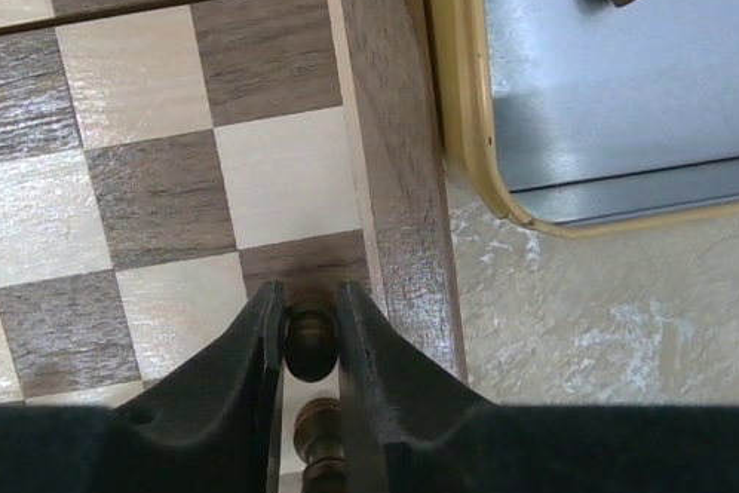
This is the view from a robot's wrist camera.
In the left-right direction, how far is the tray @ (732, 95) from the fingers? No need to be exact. Looks like 11 centimeters right.
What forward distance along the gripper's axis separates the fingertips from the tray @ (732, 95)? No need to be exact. Around 6 centimeters to go.
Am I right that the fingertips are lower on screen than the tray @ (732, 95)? Yes.
